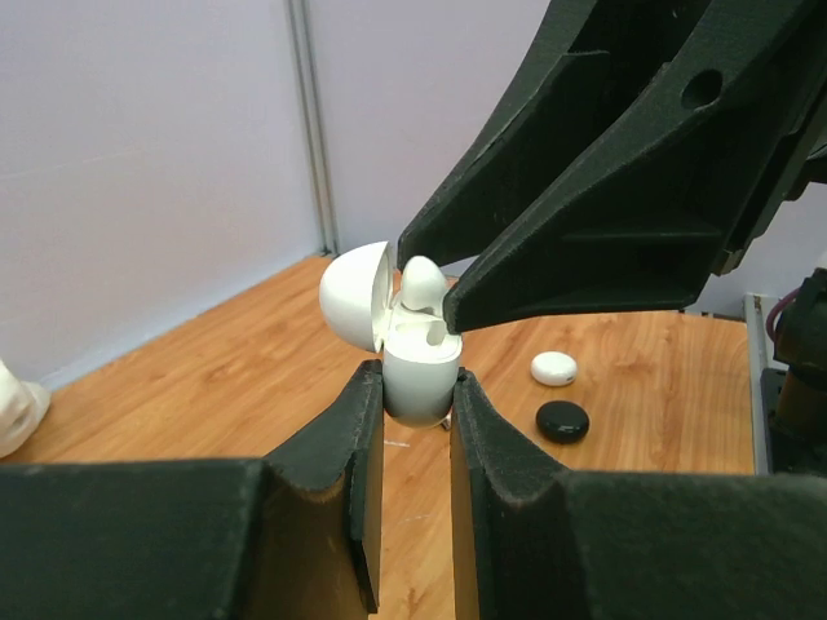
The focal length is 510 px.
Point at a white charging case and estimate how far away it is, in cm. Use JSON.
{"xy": [363, 310], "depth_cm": 12.4}
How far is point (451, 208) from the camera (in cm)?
14.8
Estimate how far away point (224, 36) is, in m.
0.733
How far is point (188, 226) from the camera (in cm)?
73.8
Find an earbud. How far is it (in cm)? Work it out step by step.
Pixel: (423, 289)
Edges: (402, 279), (447, 290)
Apparent size = sqrt((447 - 402)**2 + (290 - 279)**2) = 46 px
Real size ~ 1.3 cm
Distance from the camera = focal length * real size / apparent size = 510 * 1.3 / 46 = 14.4 cm
